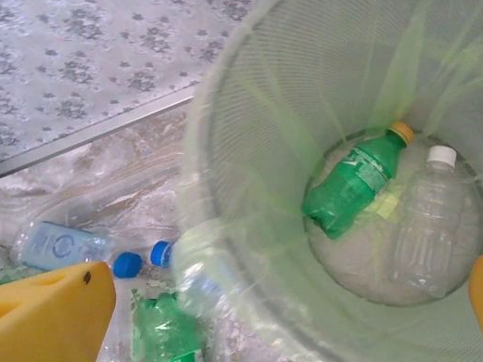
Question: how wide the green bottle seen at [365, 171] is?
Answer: 5.5 centimetres

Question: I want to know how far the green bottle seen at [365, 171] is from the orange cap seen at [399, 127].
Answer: 7.2 centimetres

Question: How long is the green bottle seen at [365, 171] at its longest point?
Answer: 16.0 centimetres

